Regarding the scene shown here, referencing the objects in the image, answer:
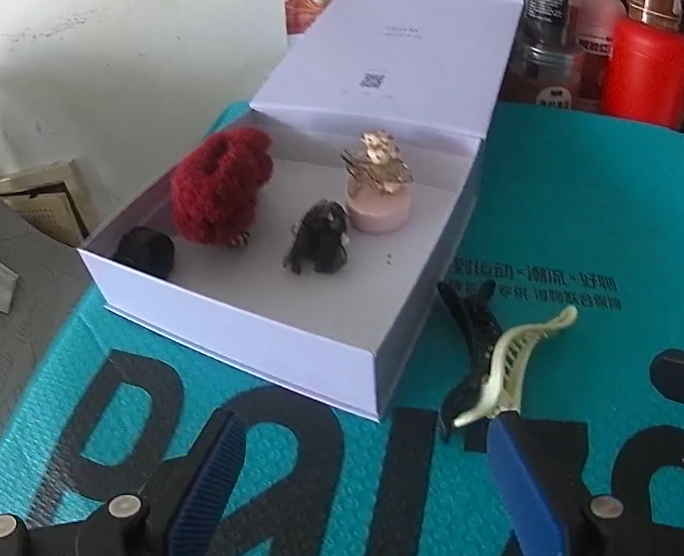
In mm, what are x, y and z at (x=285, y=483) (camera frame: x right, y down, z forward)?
(-30, 105, 217)

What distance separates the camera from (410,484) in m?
0.211

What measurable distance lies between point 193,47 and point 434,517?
68.9 centimetres

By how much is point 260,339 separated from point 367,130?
0.738ft

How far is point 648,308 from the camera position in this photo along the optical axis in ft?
0.894

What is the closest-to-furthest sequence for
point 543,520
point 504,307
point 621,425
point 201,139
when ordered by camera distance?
point 543,520 < point 621,425 < point 504,307 < point 201,139

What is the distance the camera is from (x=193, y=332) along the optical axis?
0.271 meters

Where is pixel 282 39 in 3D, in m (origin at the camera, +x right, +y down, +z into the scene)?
(-0.090, -0.349, 0.599)

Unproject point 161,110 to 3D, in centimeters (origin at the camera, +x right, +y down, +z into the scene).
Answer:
(-30.7, -28.4, 69.3)

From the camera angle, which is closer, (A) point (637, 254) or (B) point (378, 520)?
(B) point (378, 520)

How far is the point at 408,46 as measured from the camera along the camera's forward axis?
0.404 metres

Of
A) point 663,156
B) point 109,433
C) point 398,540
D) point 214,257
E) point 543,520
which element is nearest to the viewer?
point 543,520

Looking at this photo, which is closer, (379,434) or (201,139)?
(379,434)

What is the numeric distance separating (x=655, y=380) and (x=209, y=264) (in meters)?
0.304

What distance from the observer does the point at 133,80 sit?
654mm

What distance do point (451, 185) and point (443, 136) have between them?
1.83 inches

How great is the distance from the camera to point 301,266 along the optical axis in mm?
321

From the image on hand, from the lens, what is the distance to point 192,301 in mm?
243

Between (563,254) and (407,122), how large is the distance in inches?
6.47

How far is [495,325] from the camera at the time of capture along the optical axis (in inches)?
10.05

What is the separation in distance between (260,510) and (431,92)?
1.125 feet

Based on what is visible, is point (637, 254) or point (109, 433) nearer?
point (109, 433)

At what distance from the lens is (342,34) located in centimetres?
43.9
